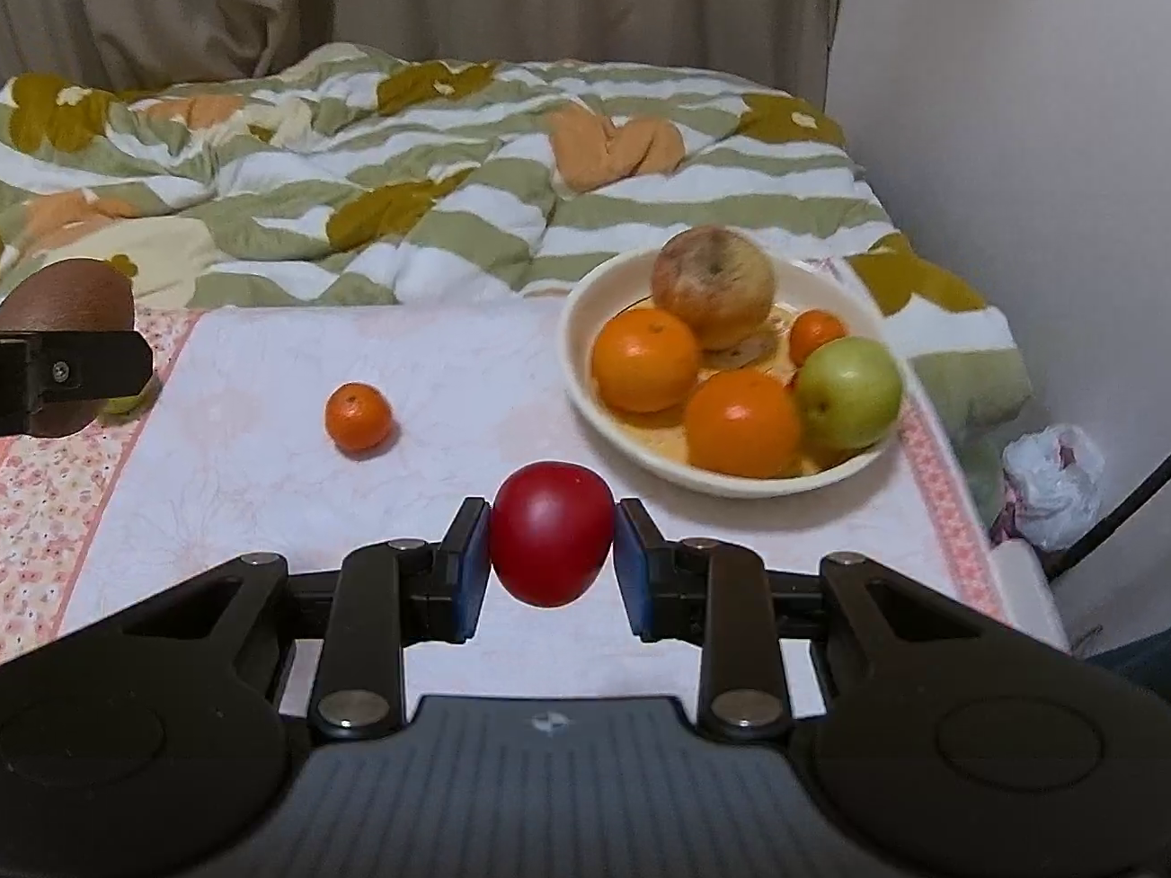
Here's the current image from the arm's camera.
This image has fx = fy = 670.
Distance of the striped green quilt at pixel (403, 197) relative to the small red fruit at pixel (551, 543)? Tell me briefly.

~76.8 cm

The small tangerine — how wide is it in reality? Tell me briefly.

Close to 3.6 cm.

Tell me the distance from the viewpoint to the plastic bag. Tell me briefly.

62.9 cm.

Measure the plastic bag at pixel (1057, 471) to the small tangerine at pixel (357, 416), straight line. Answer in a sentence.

I'd say 77.8 cm.

